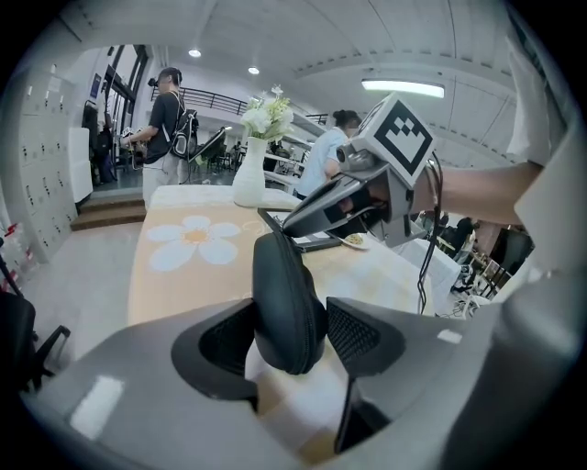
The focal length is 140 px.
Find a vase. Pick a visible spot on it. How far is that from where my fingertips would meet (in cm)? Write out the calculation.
Where the fingertips would meet: at (299, 295), depth ≈ 11.0 cm
Vase: at (248, 184), depth ≈ 37.5 cm
Forward = object depth − fingertip depth = 37.5 − 11.0 = 26.5 cm
Right of the fingertips ≈ -12.8 cm
Down from the fingertips ≈ -18.9 cm
Straight-line distance = √(forward² + right² + down²) = √(26.5² + (-12.8)² + (-18.9)²) = 35.0 cm
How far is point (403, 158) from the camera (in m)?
0.090
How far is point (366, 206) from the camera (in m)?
0.131
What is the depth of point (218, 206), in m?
0.370
